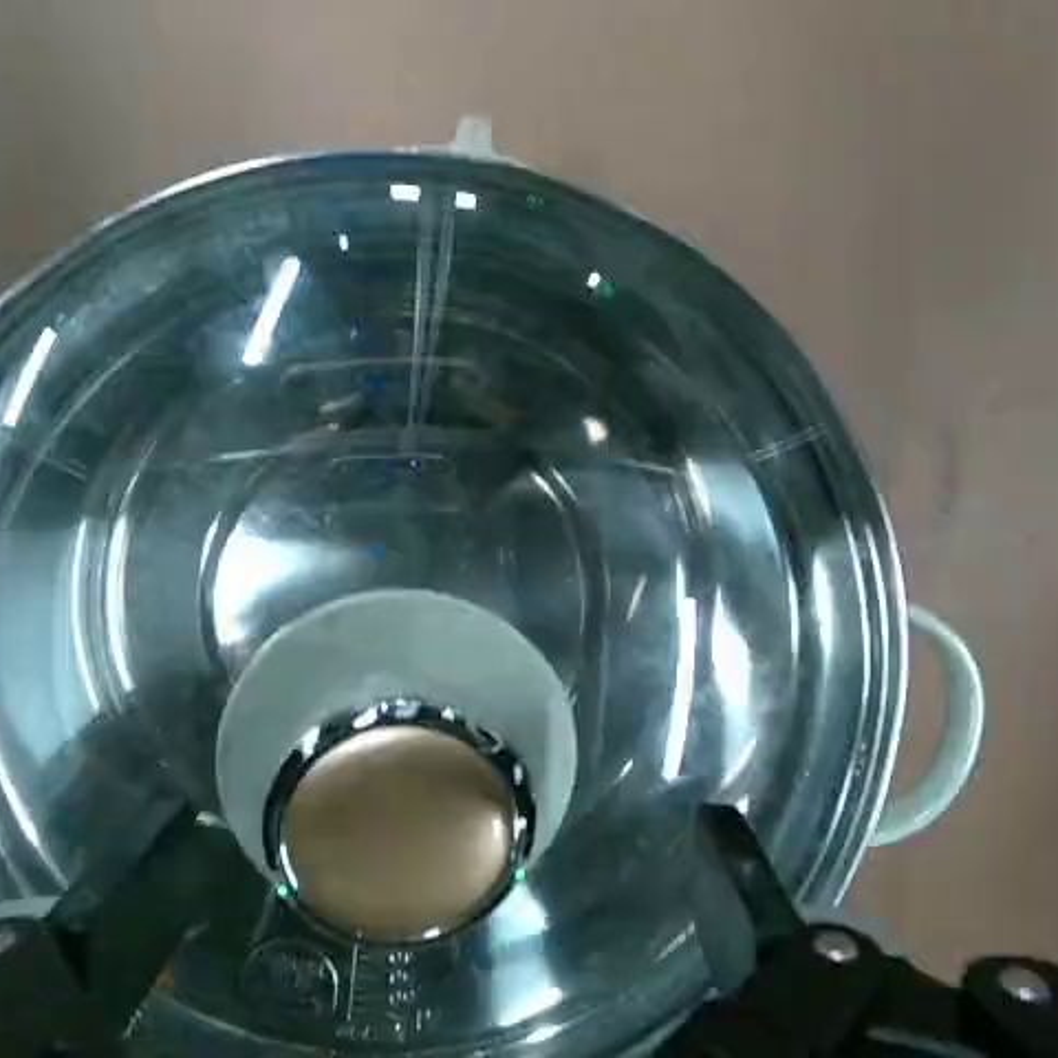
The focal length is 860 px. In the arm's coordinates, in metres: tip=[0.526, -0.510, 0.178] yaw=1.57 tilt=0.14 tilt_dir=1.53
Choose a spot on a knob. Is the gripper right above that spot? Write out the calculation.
Knob: at (400, 823)
Where the gripper would land: (450, 818)
Error right in the image ≈ -0.009 m
Error up in the image ≈ 0.012 m
Image right, in the arm's axes = (cos(yaw), sin(yaw)) = (cos(1.57), sin(1.57)) = (0.001, 1.000)
Image up, in the arm's axes = (-sin(yaw), cos(yaw)) = (-1.000, 0.001)
Move = error right × image right + error up × image up = -0.009 × (0.001, 1.000) + 0.012 × (-1.000, 0.001) = (-0.012, -0.009) m
Target = tip + move = (0.526, -0.510) + (-0.012, -0.009) = (0.514, -0.519) m
Distance to move = √((-0.012)² + (-0.009)²) = 0.015 m
Lined up (within 0.02 m)? 0.015 < 0.02, so yes
